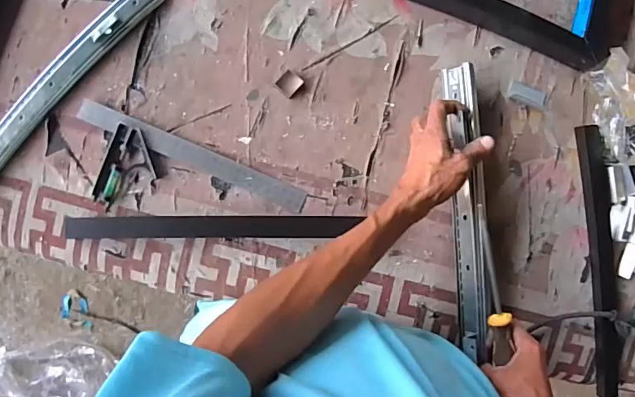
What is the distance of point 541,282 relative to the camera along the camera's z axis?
586 millimetres

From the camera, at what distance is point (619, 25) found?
58.3 cm

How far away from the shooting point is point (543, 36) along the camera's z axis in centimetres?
55.8

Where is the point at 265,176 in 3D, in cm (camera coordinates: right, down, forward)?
(-6.0, -2.6, 57.8)

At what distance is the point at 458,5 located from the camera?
1.856ft

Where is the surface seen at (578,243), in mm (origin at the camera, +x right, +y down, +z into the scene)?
(338, 52, 587)

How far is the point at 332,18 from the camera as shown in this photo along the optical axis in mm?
575

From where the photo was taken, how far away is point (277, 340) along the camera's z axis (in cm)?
36.6

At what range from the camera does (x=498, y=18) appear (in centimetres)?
56.2

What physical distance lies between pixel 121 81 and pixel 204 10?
13.0 centimetres

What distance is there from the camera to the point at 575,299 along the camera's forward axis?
58.7 centimetres

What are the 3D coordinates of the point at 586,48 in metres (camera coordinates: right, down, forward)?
(0.318, -0.195, 0.528)

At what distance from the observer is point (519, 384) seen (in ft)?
1.508
